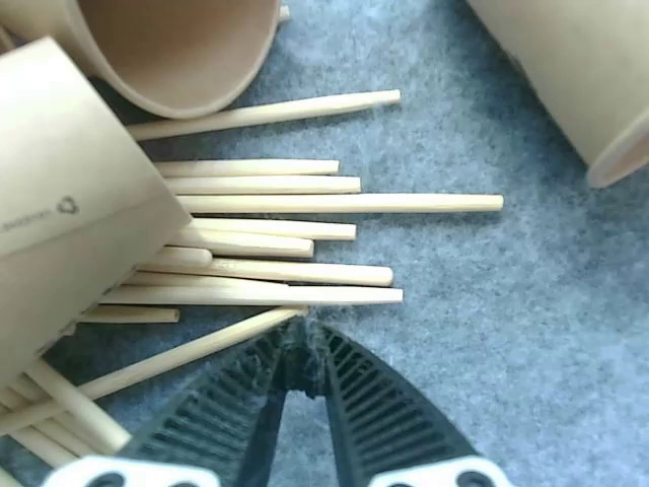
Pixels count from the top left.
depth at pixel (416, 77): 147 millimeters
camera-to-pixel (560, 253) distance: 134 millimeters
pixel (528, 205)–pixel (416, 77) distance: 54 millimeters
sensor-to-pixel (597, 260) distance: 133 millimeters
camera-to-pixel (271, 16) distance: 145 millimeters
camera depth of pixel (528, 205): 137 millimeters
